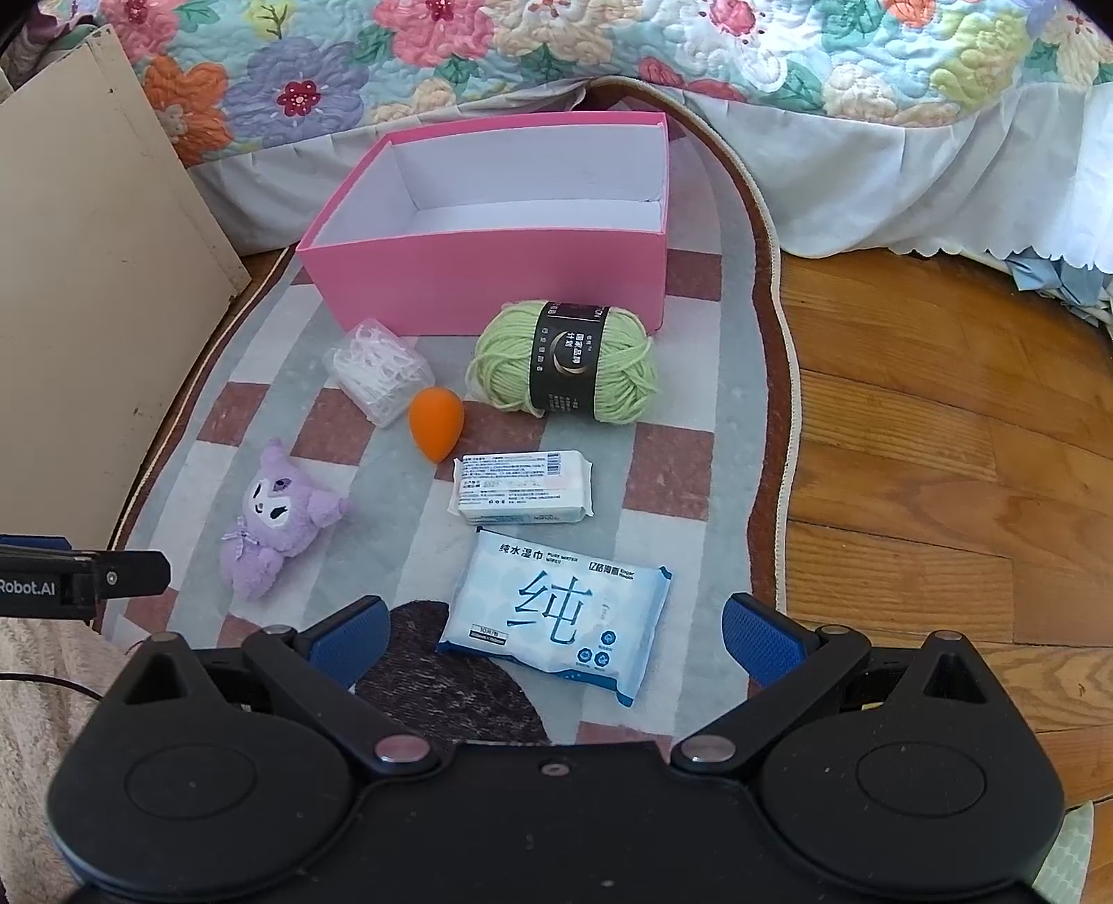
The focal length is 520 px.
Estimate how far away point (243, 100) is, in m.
0.372
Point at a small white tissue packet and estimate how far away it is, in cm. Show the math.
Location: (522, 485)
Edge pixels: (453, 490), (590, 486)
Size in pixels = √((590 − 453)² + (490 − 486)²) = 137 px
True size ≈ 8.7 cm
Distance from the camera = focal length × true size ÷ size in pixels = 520 × 8.7 ÷ 137 = 33.0 cm
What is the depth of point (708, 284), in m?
0.431
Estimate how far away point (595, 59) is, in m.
0.370
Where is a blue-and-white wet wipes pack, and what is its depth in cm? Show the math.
Location: (557, 612)
Edge pixels: (462, 579), (653, 639)
Size in pixels = √((653 − 462)² + (639 − 579)²) = 200 px
True size ≈ 11.5 cm
Distance from the camera = focal length × true size ÷ size in pixels = 520 × 11.5 ÷ 200 = 29.9 cm
